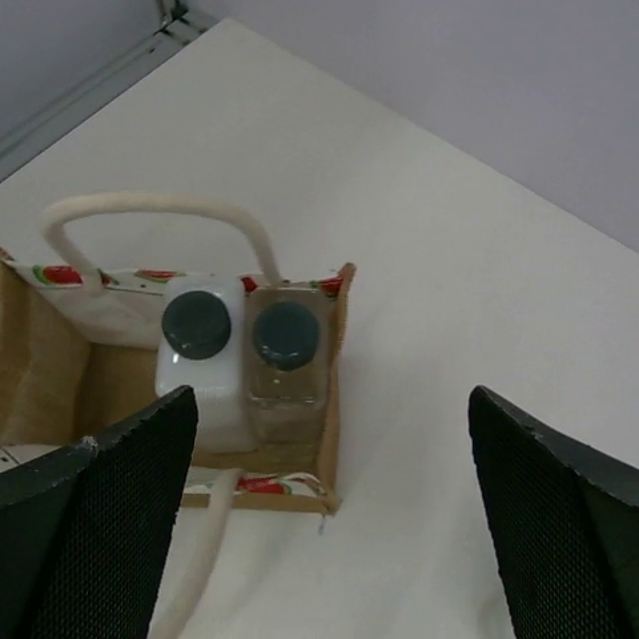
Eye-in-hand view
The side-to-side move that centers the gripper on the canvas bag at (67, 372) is 7.5 in to the left.
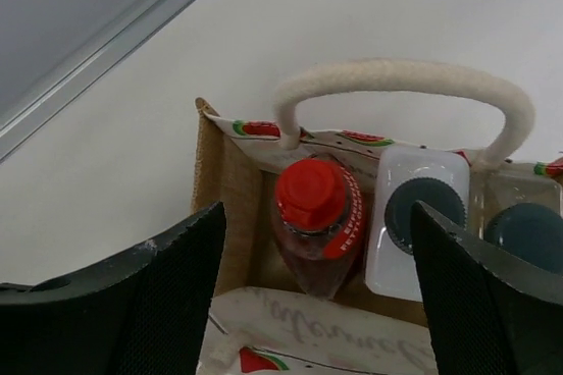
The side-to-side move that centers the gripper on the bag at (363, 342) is 1.1 in to the right.
